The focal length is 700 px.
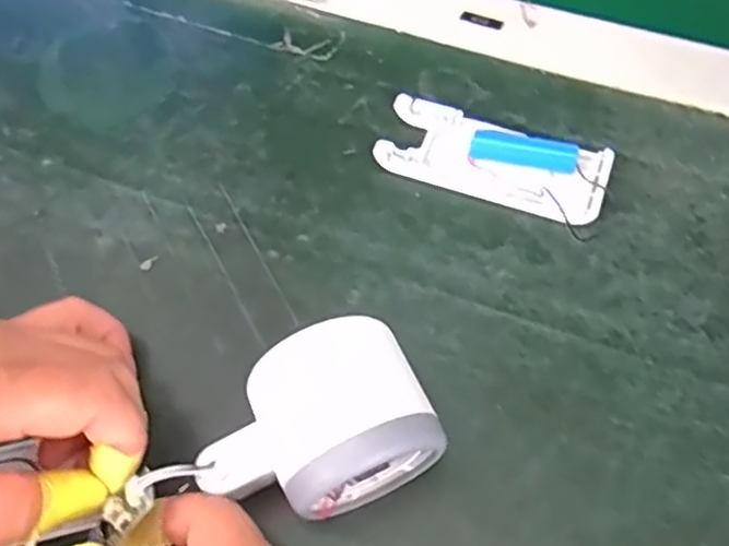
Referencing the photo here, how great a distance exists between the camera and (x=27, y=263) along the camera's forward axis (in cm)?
32.4

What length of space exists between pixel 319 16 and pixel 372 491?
0.25m

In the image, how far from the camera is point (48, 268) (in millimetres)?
323

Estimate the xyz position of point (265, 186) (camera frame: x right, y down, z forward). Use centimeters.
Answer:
(-4.8, -4.2, 33.7)

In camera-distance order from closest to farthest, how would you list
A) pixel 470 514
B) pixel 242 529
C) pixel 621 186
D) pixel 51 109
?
1. pixel 242 529
2. pixel 470 514
3. pixel 621 186
4. pixel 51 109

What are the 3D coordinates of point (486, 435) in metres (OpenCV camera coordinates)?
(0.049, 0.065, 0.281)

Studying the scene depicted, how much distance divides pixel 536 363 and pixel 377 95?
0.16 metres

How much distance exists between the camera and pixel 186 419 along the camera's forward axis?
0.29 metres

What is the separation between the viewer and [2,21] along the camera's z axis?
0.39 m

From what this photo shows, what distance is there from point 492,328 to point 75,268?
191 mm

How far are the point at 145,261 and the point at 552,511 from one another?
0.20 m

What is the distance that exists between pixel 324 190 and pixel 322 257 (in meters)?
0.04

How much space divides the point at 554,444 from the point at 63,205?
24.9cm

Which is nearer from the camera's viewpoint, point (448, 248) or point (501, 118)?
point (448, 248)

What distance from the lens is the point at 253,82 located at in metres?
0.37

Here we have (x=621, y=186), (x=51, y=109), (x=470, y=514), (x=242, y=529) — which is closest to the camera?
(x=242, y=529)

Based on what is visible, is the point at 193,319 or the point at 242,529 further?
the point at 193,319

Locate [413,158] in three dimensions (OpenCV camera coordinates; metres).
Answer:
(0.023, -0.054, 0.333)

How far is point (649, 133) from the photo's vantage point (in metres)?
0.34

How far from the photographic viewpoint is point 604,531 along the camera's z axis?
0.865 ft

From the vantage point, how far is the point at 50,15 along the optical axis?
1.284 feet

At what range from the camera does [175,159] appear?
13.60 inches
